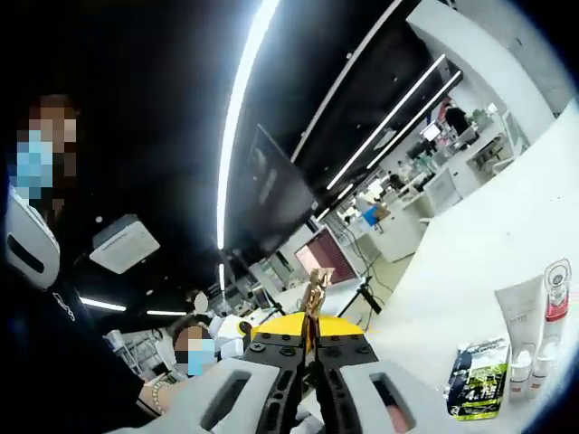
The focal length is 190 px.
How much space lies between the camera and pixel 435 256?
62.6 centimetres

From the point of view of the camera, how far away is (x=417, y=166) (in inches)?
175.27

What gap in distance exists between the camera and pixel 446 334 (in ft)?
0.900

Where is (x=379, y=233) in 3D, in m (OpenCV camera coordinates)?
(1.226, 0.128, 2.818)

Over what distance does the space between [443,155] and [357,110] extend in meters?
1.926

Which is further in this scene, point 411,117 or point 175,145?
point 411,117

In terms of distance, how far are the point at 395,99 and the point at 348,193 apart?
2.948 meters

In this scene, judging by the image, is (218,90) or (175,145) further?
(175,145)

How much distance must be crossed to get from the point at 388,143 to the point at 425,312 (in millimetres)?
5658

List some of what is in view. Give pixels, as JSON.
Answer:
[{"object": "green-black flat pouch", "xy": [478, 378]}, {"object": "thin gold foil sachet", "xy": [316, 289]}, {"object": "white counter", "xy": [507, 244]}]

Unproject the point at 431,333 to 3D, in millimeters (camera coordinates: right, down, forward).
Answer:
(305, 253, 319)

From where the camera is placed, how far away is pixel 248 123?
7.549 feet

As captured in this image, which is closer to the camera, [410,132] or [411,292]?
[411,292]

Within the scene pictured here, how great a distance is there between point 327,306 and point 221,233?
3924 millimetres

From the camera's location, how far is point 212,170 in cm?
253.0

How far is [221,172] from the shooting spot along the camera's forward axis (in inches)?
88.59

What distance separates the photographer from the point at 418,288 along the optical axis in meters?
0.541

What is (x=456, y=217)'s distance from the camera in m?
0.727
